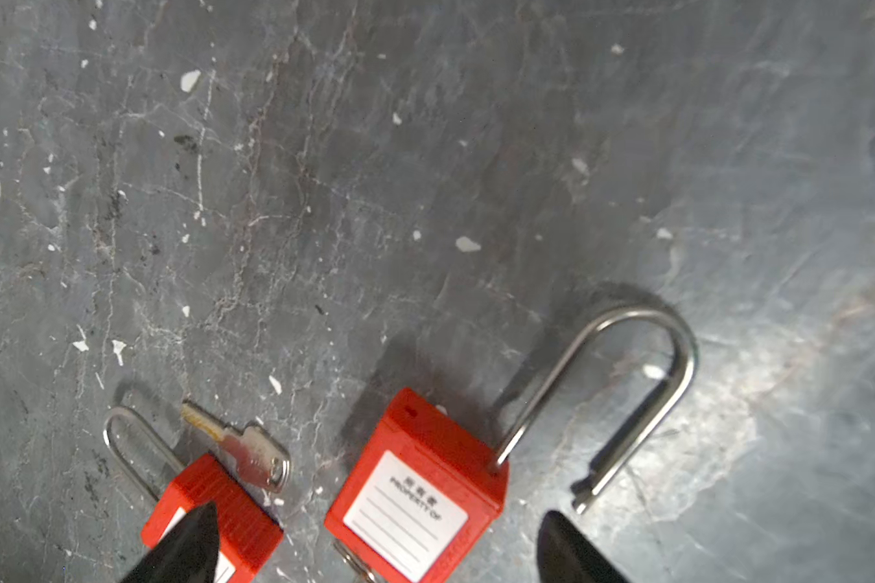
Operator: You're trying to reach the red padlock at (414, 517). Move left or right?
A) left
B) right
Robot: B)
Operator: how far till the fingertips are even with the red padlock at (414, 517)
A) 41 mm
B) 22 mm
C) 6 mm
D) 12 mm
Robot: B)
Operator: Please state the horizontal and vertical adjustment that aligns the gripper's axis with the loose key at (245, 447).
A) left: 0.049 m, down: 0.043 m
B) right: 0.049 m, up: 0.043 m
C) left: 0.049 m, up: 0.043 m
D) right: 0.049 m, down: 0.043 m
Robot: A)
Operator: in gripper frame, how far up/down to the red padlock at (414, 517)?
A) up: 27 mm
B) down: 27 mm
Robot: B)
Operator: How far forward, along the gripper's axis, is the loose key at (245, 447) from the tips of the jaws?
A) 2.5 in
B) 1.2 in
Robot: A)
